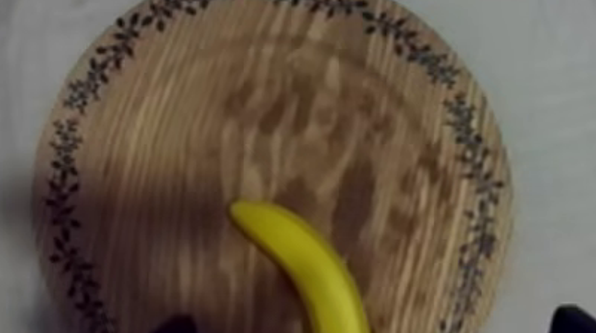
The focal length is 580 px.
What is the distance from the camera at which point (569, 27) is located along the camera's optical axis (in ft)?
1.361

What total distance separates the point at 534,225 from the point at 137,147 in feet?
0.943

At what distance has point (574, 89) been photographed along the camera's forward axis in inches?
15.94

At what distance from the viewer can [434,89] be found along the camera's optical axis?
1.265 ft

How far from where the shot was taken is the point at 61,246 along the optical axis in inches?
15.01

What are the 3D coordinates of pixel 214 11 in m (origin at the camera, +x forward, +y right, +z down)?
(0.411, -0.063, -0.113)

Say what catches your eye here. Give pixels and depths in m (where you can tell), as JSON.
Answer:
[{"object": "banana", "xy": [314, 306]}, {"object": "board", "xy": [116, 52], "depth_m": 0.408}]

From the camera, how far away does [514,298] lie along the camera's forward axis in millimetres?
370

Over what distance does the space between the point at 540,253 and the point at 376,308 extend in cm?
12.5

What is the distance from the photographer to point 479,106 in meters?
0.381

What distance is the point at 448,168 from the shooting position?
37.7 centimetres

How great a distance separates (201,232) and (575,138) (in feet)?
0.928

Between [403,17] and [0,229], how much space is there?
333 millimetres

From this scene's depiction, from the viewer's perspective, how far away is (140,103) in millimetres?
405

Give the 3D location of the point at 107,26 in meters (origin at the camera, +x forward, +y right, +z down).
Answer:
(0.415, -0.147, -0.105)
